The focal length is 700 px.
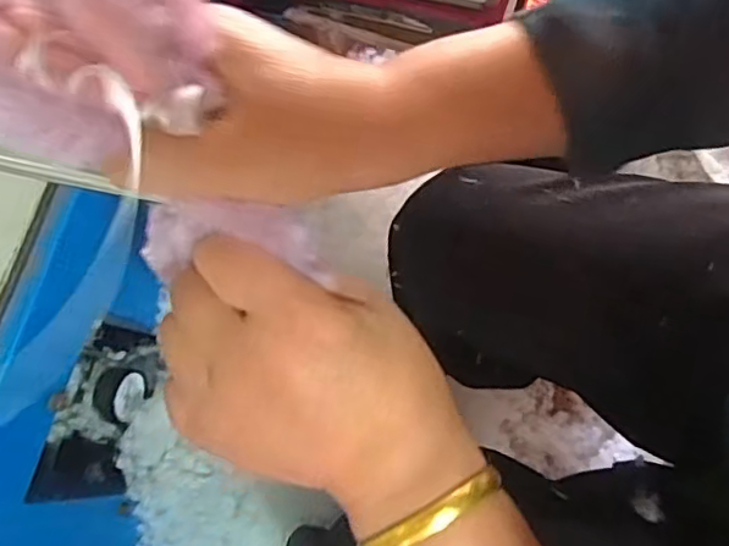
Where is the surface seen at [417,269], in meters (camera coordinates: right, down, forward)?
(0.038, -0.003, 0.492)

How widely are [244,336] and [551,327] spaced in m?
0.275

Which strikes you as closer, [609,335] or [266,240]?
[266,240]

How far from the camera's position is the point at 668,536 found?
0.412 m

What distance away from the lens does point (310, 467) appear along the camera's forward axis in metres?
0.269

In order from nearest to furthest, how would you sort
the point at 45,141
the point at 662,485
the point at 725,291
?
the point at 45,141 < the point at 725,291 < the point at 662,485

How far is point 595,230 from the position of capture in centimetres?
42.7

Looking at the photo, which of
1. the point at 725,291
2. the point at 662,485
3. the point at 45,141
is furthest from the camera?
the point at 662,485

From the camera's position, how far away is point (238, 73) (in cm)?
24.1

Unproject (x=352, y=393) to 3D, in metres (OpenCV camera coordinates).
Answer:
(-0.003, 0.043, 0.253)

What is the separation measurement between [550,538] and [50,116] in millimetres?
353

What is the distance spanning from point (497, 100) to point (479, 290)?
0.763 feet

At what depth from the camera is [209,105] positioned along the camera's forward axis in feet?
0.791

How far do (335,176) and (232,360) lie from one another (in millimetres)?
76

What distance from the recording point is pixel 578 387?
481 mm

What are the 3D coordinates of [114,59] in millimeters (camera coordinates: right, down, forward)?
(-81, -70, 238)

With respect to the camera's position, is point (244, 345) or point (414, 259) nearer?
point (244, 345)

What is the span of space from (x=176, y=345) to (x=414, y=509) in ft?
0.356

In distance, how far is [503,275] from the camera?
46.8 cm

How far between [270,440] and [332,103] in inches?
4.88

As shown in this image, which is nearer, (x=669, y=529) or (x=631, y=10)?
(x=631, y=10)

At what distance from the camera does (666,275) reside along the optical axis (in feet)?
1.369

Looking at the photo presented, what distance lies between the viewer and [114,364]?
70.1 centimetres
